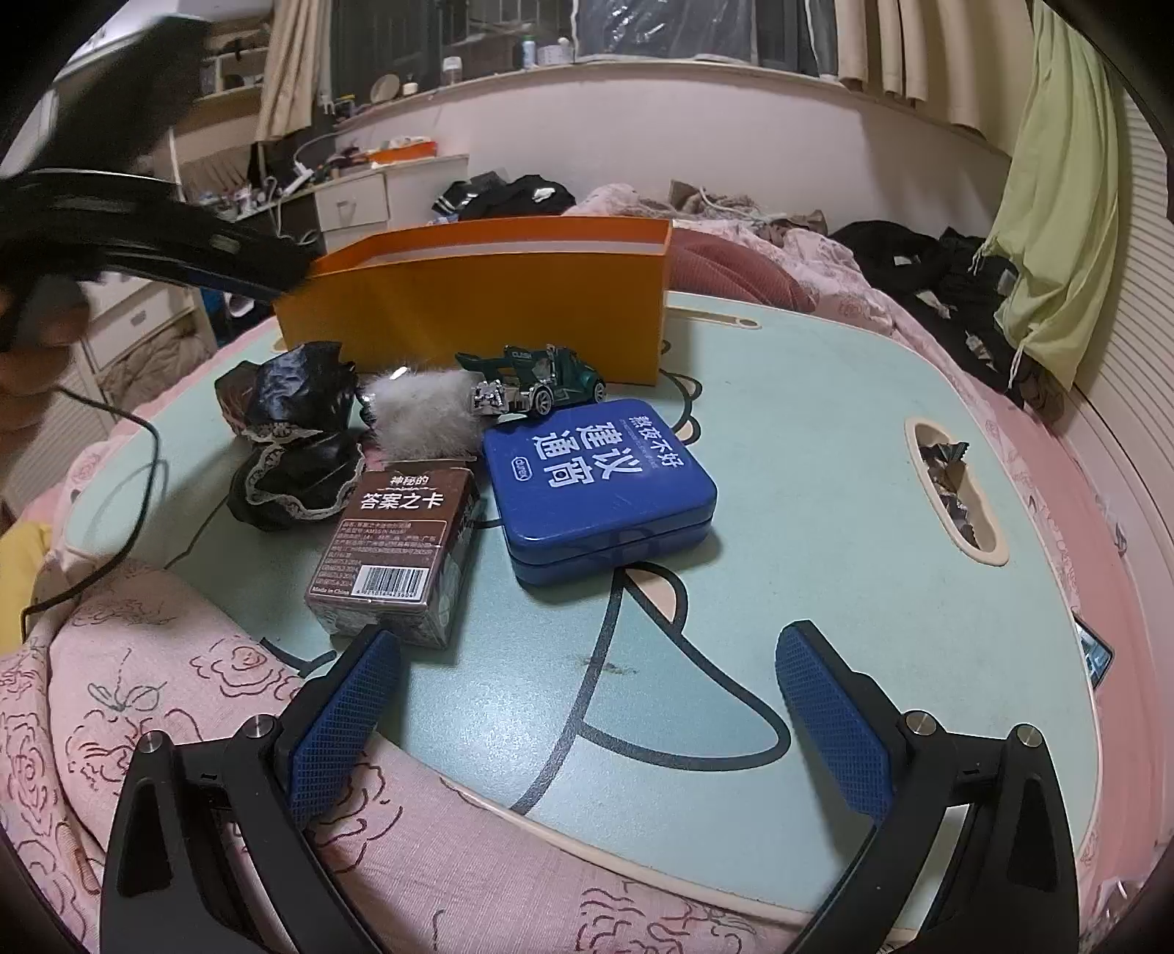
### Tell me if the blue tin would slide into a 0.1 m opening without touching the sides. Reply YES or NO.
YES.

### Compute the norm of the vector from the blue tin near x=599, y=488 to the brown card box near x=397, y=547. Roughly is fine.
Approx. 0.06 m.

### Say how far the teal toy car near x=535, y=382 is from the white fluff ball near x=425, y=418. Roughly is fine.
Approx. 0.04 m.

### In terms of distance to the camera, which is greater: the teal toy car or the brown card box?
The teal toy car.

